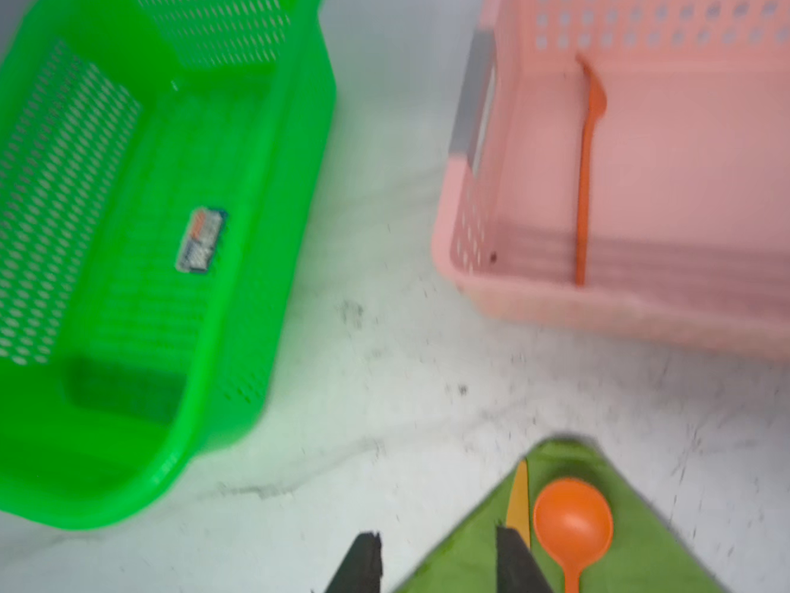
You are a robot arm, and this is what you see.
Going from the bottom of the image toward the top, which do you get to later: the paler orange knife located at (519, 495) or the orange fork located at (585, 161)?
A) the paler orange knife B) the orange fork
B) the orange fork
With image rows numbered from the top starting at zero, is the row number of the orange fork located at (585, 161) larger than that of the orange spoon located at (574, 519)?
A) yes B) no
B) no
